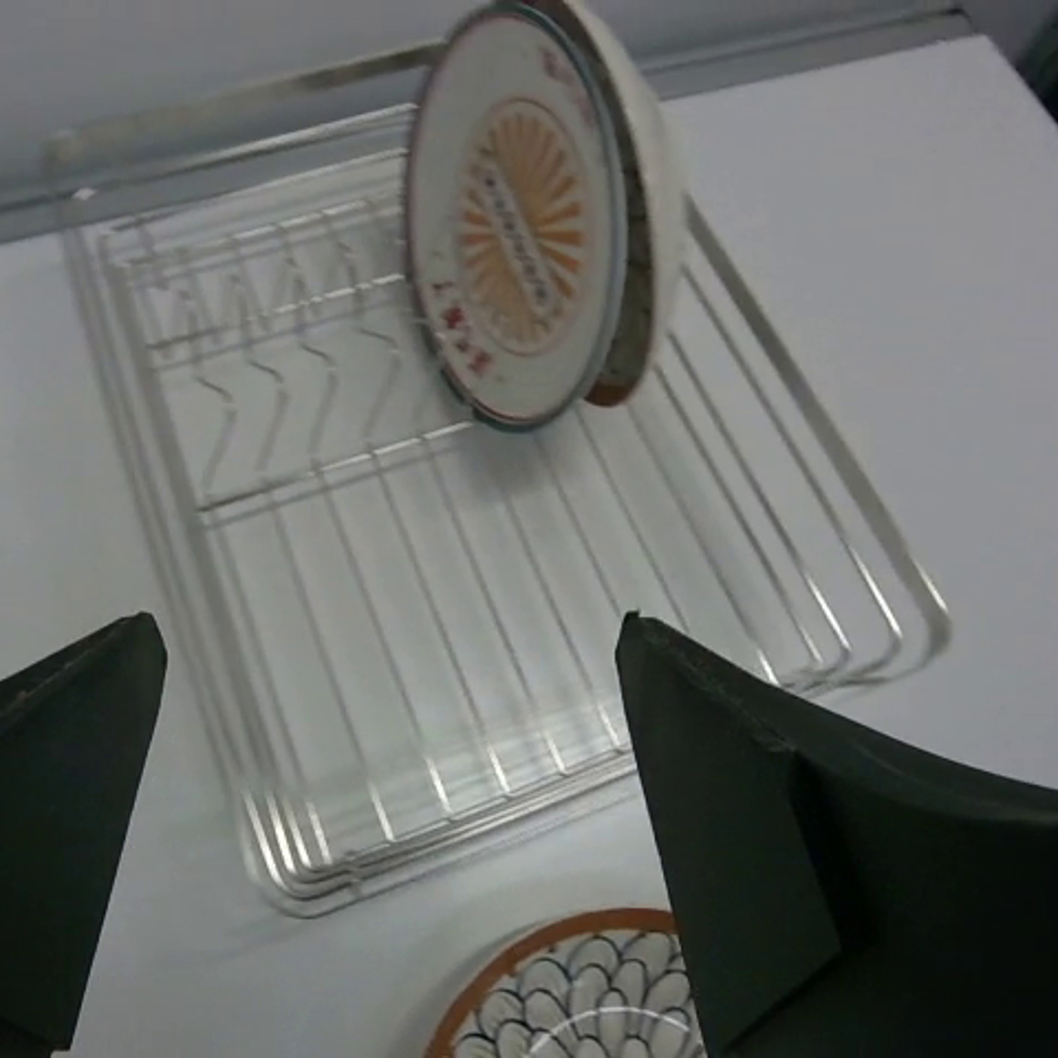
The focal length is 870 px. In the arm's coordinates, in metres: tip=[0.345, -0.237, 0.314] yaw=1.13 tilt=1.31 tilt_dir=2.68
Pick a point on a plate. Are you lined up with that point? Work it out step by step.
Plate: at (596, 986)
Where the gripper would land if lowered vertically: (372, 832)
Error right in the image ~ 0.100 m
Error up in the image ~ -0.068 m
Image right, in the arm's axes = (cos(yaw), sin(yaw)) = (cos(1.13), sin(1.13)) = (0.427, 0.904)
Image up, in the arm's axes = (-sin(yaw), cos(yaw)) = (-0.904, 0.427)
Move = error right * image right + error up * image up = 0.100 * (0.427, 0.904) + (-0.068) * (-0.904, 0.427) = (0.104, 0.061) m
Target = tip + move = (0.345, -0.237) + (0.104, 0.061) = (0.449, -0.176) m
Length of the move = sqrt(0.104**2 + 0.061**2) = 0.121 m
Lined up (within 0.02 m)? 0.121 >= 0.02, so no
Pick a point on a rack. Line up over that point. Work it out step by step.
Rack: at (404, 583)
Where the gripper would land if lowered vertically: (372, 832)
Error right in the image ~ 0.015 m
Error up in the image ~ 0.128 m
Image right, in the arm's axes = (cos(yaw), sin(yaw)) = (cos(1.13), sin(1.13)) = (0.427, 0.904)
Image up, in the arm's axes = (-sin(yaw), cos(yaw)) = (-0.904, 0.427)
Move = error right * image right + error up * image up = 0.015 * (0.427, 0.904) + 0.128 * (-0.904, 0.427) = (-0.109, 0.068) m
Target = tip + move = (0.345, -0.237) + (-0.109, 0.068) = (0.236, -0.169) m
Length of the move = sqrt((-0.109)**2 + 0.068**2) = 0.128 m
Lined up to begin with (within 0.02 m)? 0.128 >= 0.02, so no
